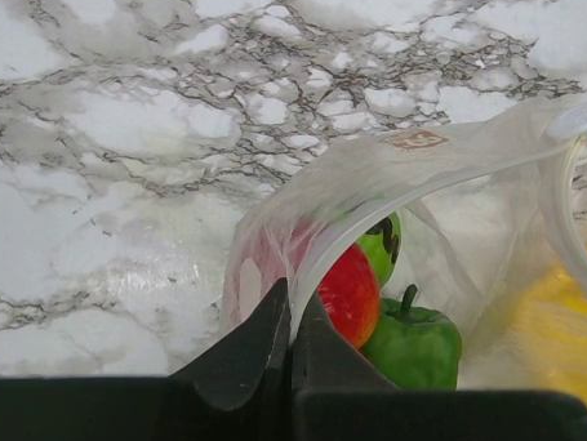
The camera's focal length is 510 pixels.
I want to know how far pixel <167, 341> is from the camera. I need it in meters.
0.337 meters

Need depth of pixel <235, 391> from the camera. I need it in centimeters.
7.2 centimeters

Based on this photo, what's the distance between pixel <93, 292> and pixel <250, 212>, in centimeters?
11.7 centimeters

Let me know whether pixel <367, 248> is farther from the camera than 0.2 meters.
yes

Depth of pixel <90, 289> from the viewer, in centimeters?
34.0 centimeters

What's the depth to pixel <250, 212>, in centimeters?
35.5 centimeters

